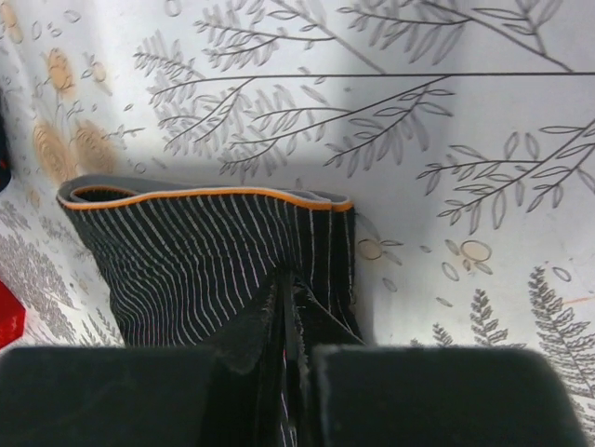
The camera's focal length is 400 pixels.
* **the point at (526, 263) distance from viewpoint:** 11.3 cm
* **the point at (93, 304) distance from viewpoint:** 27.6 cm
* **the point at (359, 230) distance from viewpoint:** 13.7 cm
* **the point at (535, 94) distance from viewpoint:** 9.6 cm
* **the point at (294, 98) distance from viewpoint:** 12.9 cm
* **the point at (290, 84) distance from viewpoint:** 12.7 cm
